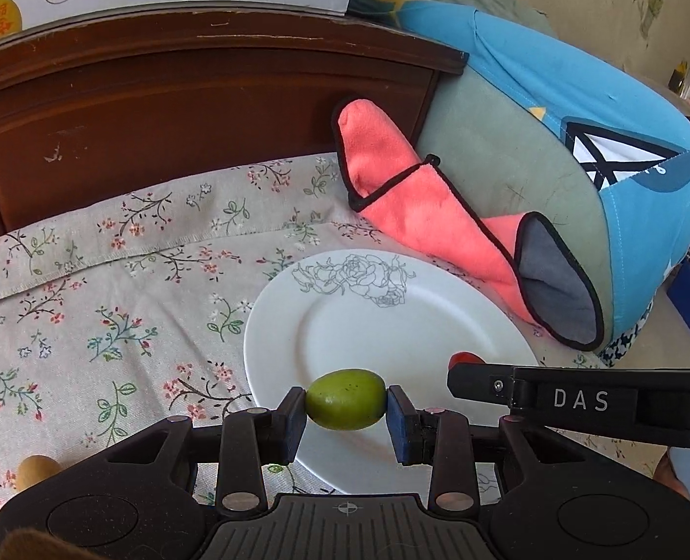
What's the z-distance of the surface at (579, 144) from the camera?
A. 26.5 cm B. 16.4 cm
A
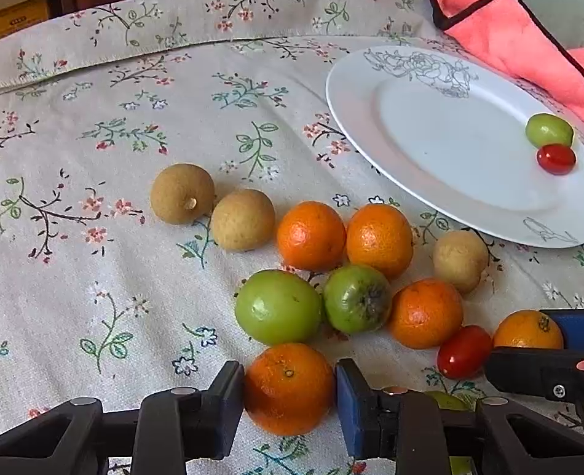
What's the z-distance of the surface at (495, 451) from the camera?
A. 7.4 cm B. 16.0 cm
A
